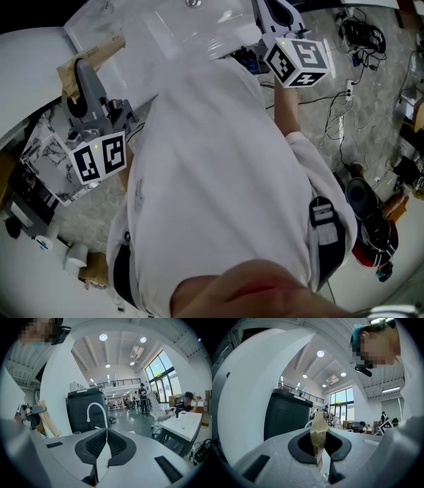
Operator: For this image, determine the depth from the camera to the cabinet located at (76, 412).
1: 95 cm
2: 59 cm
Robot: 2
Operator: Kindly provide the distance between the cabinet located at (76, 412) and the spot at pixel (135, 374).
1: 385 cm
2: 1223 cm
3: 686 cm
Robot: 3
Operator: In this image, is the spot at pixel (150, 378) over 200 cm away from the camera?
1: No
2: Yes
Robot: 2
